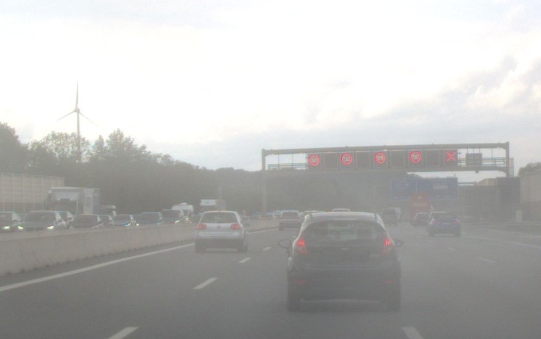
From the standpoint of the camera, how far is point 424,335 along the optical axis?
2221 centimetres

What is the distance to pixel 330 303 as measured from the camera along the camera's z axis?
2660 cm

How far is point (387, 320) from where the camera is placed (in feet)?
83.4

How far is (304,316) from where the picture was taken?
85.5ft

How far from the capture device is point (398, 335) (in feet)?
73.2

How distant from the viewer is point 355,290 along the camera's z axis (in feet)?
84.8

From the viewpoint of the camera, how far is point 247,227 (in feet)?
213

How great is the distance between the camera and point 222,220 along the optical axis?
2569 inches

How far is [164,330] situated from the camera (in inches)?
922
